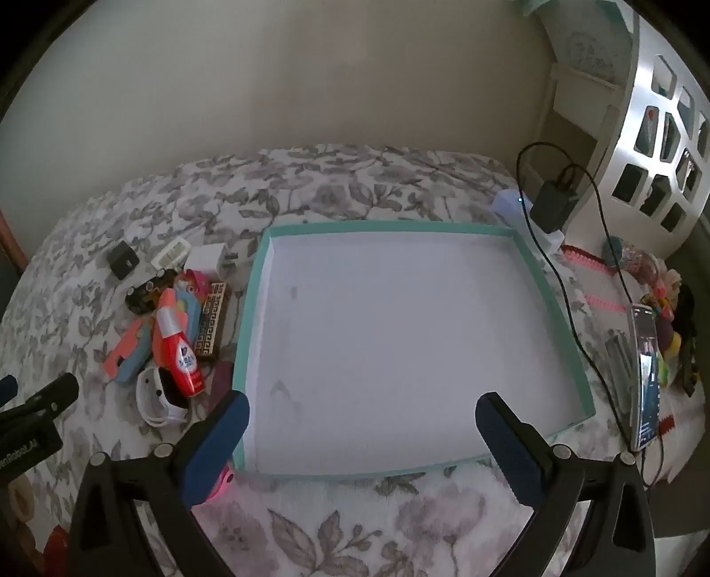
Query: At what distance from the camera does point (x=370, y=275) appear (inches)?
Result: about 11 in
Query: At what distance from the camera does point (x=519, y=399) appear (inches)?
Result: about 8 in
Query: At what distance from the camera does point (x=341, y=476) appear (inches)?
Result: about 6 in
Query: At what distance from the camera does point (x=510, y=404) appear (inches)?
Result: about 8 in
Query: At what distance from the camera does point (x=325, y=380) appear (inches)?
Result: about 8 in
Query: At what distance from the camera does point (x=225, y=504) appear (inches)?
Result: about 6 in
